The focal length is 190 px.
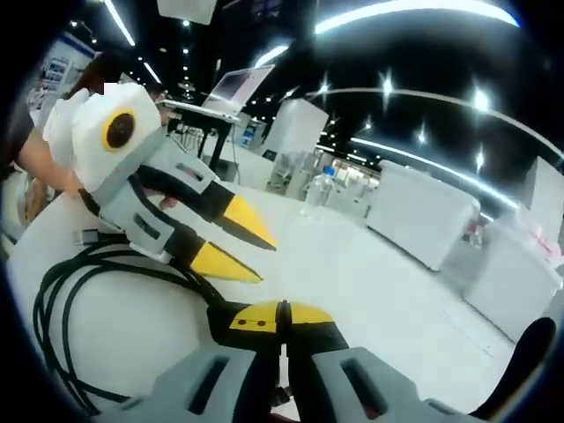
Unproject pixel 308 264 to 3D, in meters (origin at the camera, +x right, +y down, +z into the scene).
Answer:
(0.026, 0.074, 0.254)

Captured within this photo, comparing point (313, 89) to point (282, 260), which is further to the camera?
point (313, 89)

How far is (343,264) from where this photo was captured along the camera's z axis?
0.979ft

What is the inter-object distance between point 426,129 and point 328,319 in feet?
14.316

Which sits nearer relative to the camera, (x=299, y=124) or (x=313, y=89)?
(x=313, y=89)

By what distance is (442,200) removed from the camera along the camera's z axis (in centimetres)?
44.6

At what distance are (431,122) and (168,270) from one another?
416.8 cm

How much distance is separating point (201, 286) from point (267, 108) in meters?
5.723

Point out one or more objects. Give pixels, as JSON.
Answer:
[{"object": "water bottle", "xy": [319, 189]}]

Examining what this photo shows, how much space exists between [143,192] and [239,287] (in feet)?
0.390

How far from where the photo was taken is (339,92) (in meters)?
3.308

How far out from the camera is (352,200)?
274.3 centimetres

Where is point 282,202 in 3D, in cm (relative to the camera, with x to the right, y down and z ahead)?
(-2.2, -2.9, 53.4)

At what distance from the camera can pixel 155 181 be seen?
121 millimetres

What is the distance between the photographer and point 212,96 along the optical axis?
664 mm

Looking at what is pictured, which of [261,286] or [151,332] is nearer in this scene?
[151,332]

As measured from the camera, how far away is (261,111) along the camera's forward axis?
4.886m

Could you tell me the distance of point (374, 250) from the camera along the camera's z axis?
1.489 ft
